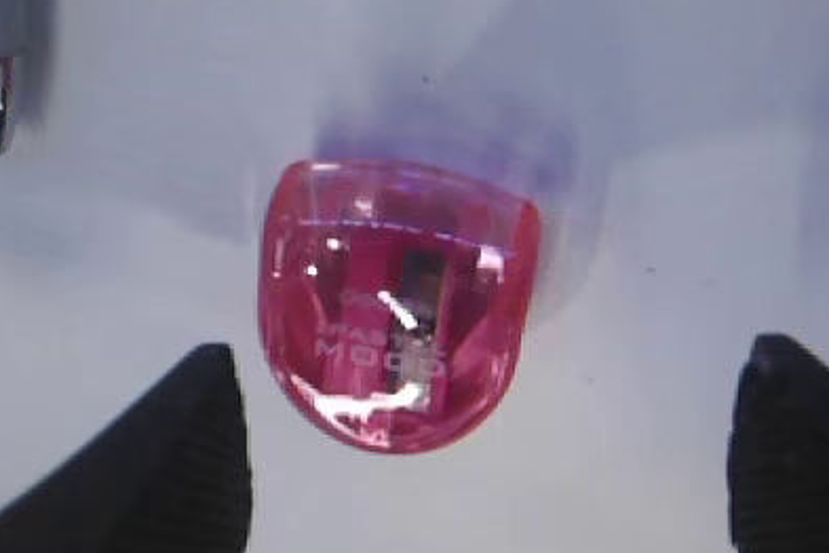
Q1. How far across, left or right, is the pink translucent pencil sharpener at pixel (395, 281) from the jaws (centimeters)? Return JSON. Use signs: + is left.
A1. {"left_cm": 1.1}

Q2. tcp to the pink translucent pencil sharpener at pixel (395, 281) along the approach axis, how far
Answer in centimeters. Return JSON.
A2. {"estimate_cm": 1.9}

